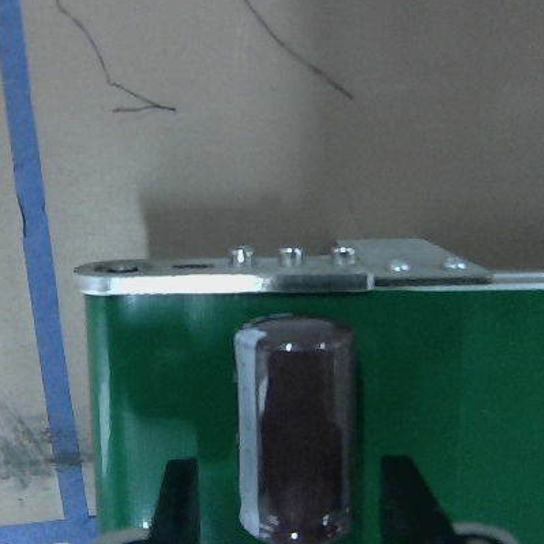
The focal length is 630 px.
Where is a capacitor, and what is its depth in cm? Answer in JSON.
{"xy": [296, 360], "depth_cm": 16.0}
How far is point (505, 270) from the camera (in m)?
0.24
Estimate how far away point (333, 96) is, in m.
0.23
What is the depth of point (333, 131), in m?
0.23
